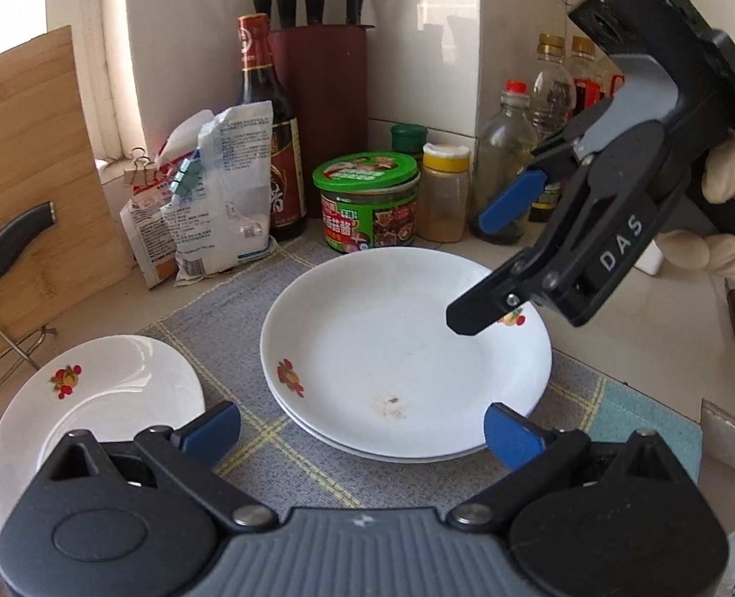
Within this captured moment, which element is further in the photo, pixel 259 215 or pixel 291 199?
pixel 291 199

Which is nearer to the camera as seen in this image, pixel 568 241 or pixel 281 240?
pixel 568 241

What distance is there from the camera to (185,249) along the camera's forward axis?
0.320m

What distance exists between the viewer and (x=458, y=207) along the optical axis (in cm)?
37.3

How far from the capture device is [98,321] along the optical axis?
0.297 metres

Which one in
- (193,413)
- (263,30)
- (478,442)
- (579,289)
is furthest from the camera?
(263,30)

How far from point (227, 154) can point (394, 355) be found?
22.9 cm

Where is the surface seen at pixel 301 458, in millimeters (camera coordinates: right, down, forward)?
(-38, 92, 202)

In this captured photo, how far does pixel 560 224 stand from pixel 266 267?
28.7 cm

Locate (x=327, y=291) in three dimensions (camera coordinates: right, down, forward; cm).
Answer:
(-3.0, -0.6, 28.2)

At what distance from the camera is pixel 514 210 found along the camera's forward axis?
233 millimetres

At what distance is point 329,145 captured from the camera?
0.397 meters

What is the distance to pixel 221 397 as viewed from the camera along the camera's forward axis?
234mm

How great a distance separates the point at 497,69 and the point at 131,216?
0.405 meters

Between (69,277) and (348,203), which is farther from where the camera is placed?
(348,203)

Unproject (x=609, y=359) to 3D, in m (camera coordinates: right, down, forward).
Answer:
(0.194, 0.047, 0.254)

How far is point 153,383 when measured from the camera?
0.222 metres

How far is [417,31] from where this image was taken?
1.115 ft

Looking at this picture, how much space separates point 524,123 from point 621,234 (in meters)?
0.279

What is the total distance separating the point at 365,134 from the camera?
43.1 centimetres

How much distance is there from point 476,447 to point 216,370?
18.5 centimetres

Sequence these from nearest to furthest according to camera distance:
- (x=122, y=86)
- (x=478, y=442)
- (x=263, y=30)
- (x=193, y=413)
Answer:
1. (x=478, y=442)
2. (x=193, y=413)
3. (x=263, y=30)
4. (x=122, y=86)
